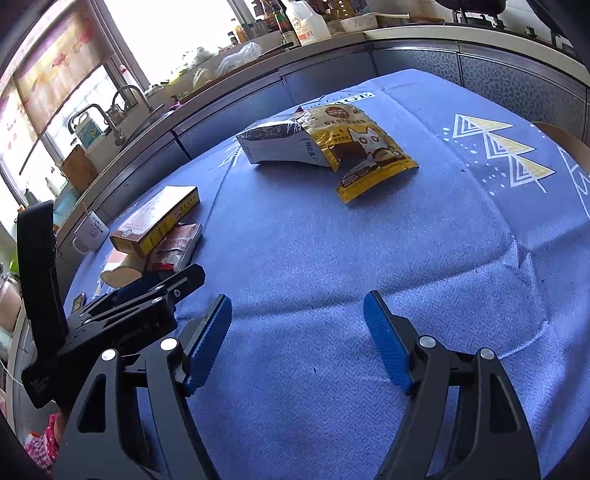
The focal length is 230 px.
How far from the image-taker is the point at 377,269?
5.17 inches

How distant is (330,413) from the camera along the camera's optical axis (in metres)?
0.092

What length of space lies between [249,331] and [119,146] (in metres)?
1.291

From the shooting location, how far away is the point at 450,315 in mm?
97

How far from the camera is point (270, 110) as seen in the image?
64.5cm

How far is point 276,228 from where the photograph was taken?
0.190 metres

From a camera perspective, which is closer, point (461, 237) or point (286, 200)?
point (461, 237)

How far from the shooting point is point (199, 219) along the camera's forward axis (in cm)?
25.6

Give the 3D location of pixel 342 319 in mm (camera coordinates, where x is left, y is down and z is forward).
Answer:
(-26, 44, 123)

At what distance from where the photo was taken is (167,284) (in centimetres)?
14.4

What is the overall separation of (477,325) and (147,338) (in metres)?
0.181

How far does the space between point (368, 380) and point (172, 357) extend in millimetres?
92

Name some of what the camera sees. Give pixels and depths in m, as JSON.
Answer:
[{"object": "yellow cat-print pouch", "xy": [365, 151], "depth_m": 0.162}, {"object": "white-and-black carton", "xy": [273, 144], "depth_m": 0.218}]

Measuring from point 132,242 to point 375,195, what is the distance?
0.235 m

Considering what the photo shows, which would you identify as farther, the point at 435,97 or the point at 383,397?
the point at 435,97

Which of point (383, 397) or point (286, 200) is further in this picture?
point (286, 200)

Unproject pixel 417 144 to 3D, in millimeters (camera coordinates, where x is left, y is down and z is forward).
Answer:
(-118, -94, 185)

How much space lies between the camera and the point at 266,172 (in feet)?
0.849
